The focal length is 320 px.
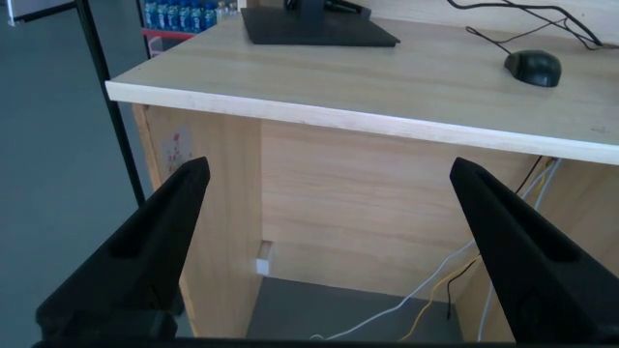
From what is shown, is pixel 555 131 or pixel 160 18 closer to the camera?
pixel 555 131

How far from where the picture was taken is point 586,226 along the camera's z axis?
2.029 feet

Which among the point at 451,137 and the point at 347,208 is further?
the point at 347,208

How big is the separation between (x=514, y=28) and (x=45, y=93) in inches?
93.65

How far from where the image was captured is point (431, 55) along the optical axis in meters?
0.432

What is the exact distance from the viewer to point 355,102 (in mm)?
285

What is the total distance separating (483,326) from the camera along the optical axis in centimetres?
91.6

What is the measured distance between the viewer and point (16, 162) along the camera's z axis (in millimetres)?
1533

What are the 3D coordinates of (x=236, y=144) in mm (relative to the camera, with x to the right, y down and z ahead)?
(-127, -69, 590)

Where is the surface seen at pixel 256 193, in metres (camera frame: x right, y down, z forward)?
(-0.124, 0.033, 0.819)

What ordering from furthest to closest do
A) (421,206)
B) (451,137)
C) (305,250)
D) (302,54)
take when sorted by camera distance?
1. (305,250)
2. (421,206)
3. (302,54)
4. (451,137)

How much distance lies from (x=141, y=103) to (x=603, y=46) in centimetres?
72.7

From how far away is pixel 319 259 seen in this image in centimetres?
103.4

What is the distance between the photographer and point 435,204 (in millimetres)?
842

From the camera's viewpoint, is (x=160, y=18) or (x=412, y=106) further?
(x=160, y=18)

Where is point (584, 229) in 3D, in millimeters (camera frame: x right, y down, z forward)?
(571, 97, 622)

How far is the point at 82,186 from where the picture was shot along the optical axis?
1.443 metres

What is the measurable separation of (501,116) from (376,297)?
913mm

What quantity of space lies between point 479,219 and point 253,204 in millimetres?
716

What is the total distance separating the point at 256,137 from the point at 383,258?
566mm

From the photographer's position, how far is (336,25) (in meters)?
0.472

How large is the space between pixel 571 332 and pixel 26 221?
5.732ft

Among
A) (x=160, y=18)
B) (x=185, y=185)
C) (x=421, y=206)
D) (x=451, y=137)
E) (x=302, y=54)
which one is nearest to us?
(x=185, y=185)
